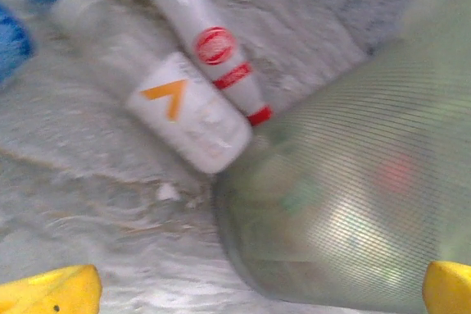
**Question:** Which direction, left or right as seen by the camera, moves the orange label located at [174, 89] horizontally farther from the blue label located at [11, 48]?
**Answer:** right

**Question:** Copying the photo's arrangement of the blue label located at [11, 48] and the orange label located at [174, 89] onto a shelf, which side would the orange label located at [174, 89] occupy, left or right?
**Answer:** right

